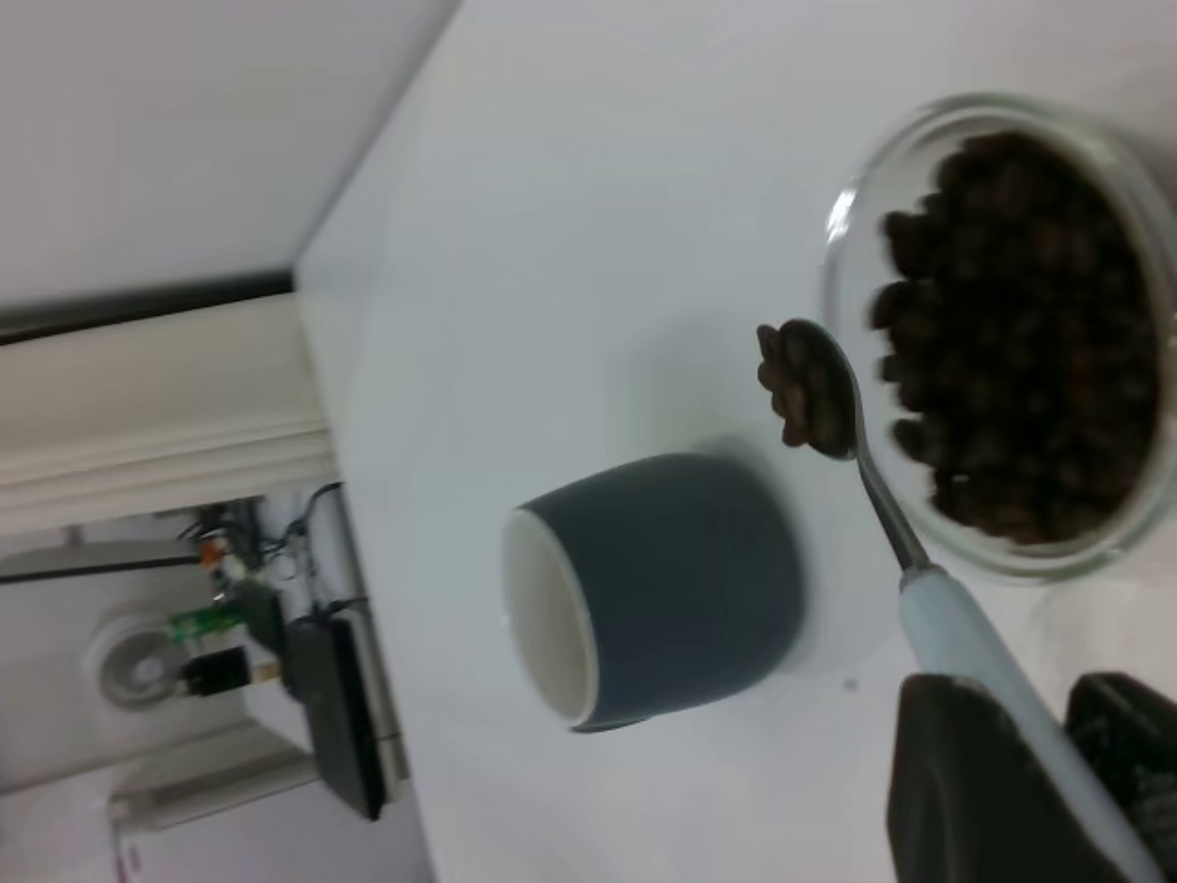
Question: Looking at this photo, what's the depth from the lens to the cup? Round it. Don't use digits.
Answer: Thirty-six centimetres

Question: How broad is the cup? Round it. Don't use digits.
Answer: Eleven centimetres

